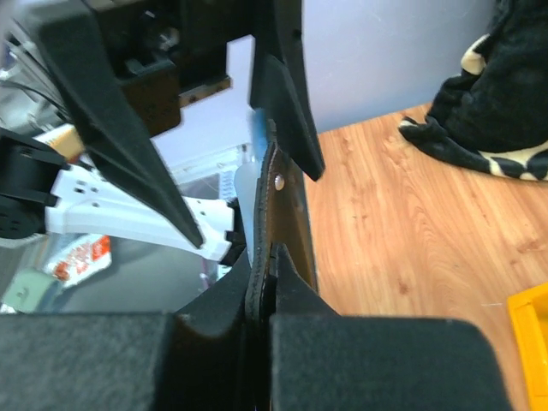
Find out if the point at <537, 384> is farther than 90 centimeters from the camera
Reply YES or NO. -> NO
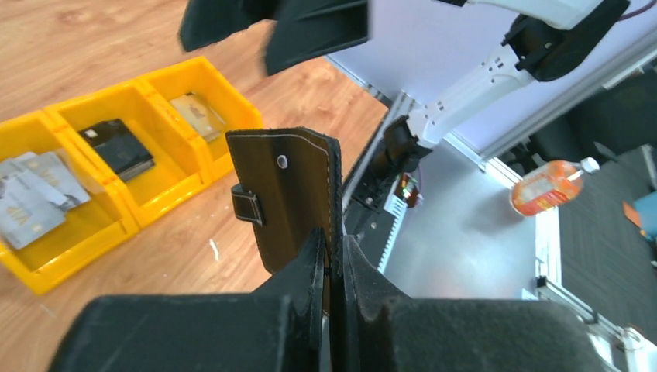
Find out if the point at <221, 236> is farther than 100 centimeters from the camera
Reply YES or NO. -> NO
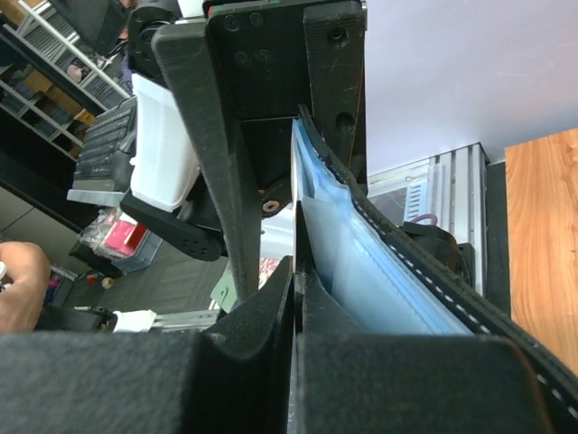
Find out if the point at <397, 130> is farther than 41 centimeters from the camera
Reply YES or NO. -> YES
